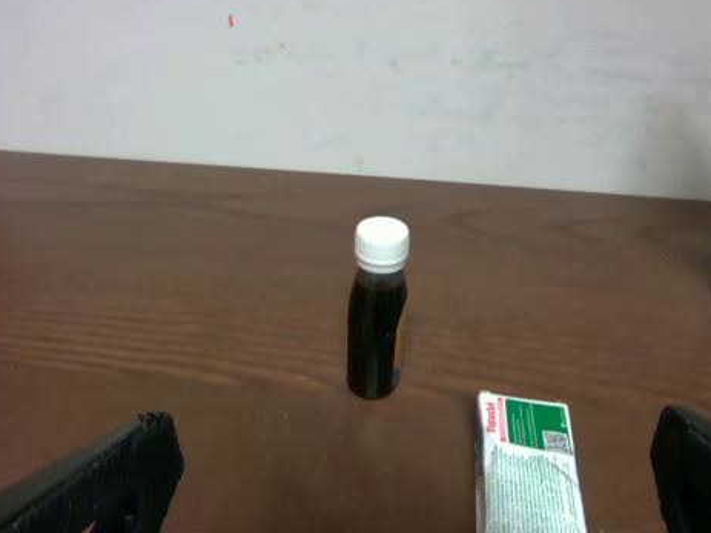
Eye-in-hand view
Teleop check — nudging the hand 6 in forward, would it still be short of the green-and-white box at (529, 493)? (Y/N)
N
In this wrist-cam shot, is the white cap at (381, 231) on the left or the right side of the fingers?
left
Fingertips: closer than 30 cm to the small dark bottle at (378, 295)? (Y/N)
Y
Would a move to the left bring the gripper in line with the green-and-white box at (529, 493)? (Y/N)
N
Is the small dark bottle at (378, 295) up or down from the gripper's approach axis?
down
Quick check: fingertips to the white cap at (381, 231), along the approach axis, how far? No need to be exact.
18 cm
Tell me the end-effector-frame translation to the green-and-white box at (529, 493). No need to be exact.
right: 6 cm, down: 13 cm, forward: 9 cm
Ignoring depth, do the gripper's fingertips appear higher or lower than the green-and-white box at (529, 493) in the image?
higher
